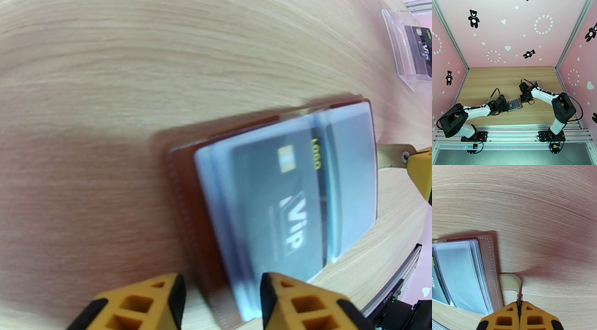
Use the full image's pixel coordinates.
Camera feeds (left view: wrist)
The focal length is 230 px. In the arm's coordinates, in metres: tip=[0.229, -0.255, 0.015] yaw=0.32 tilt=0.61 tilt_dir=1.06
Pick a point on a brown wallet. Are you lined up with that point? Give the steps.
Brown wallet: pixel (183, 179)
Where the gripper would land if lowered straight down: (221, 279)
Error right in the picture ~ -0.015 m
Error up in the picture ~ 0.045 m
Picture right, in the arm's axes = (cos(yaw), sin(yaw)) = (cos(0.32), sin(0.32)) = (0.949, 0.315)
Picture up, in the arm's axes = (-sin(yaw), cos(yaw)) = (-0.315, 0.949)
Move = error right * picture right + error up * picture up = -0.015 * (0.949, 0.315) + 0.045 * (-0.315, 0.949) = (-0.028, 0.038) m
Goal = tip + move = (0.229, -0.255) + (-0.028, 0.038) = (0.201, -0.217) m
Distance to move = sqrt((-0.028)**2 + 0.038**2) = 0.047 m
Lined up (within 0.02 m)? 0.047 >= 0.02, so no
